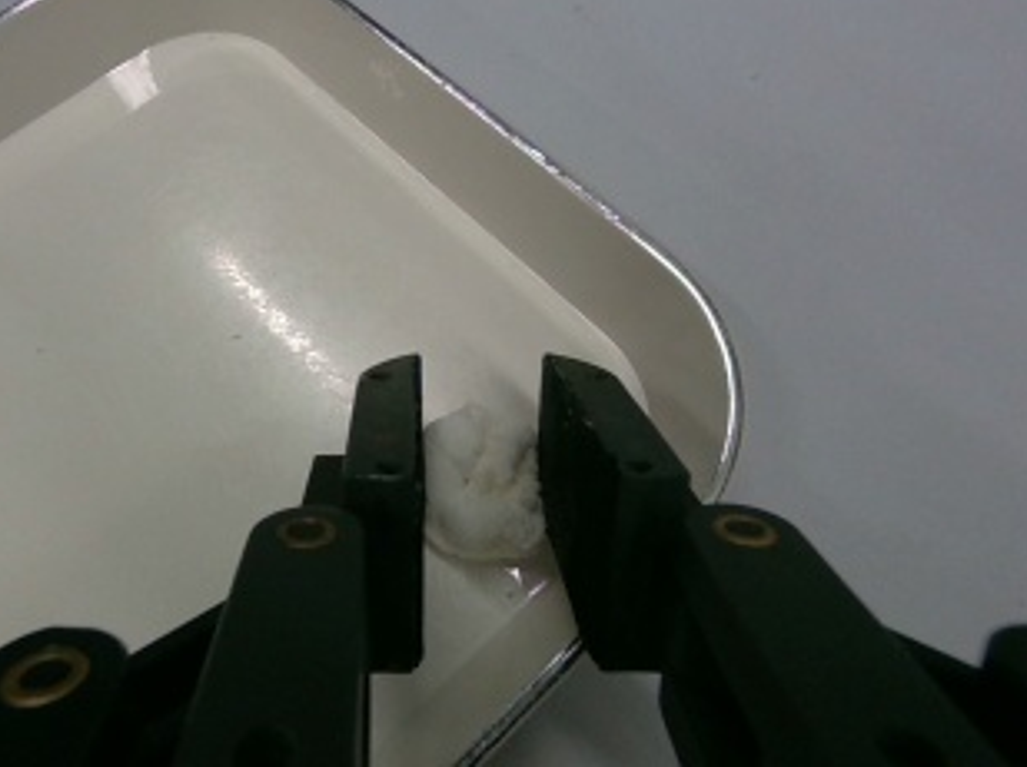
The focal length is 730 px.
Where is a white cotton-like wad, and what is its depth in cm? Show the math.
Pixel: (483, 469)
Endpoints: (481, 406), (486, 558)
Apparent span = √((486 - 481)² + (558 - 406)²) = 152 px
Physical span ≈ 2.0 cm
Depth = focal length · physical span / apparent span = 730 · 2.0 / 152 = 9.6 cm
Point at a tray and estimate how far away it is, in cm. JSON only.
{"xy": [81, 260], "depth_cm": 13.3}
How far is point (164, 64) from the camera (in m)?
0.152
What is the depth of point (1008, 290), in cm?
12.3
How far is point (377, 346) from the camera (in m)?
0.122
